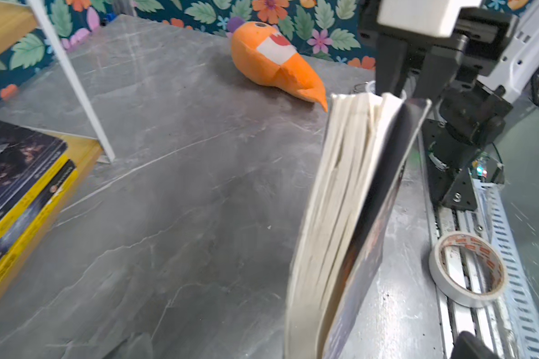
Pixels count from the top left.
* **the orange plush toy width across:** 9 centimetres
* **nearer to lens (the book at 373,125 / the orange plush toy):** the book
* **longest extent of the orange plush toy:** 19 centimetres
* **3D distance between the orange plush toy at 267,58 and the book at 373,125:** 48 centimetres
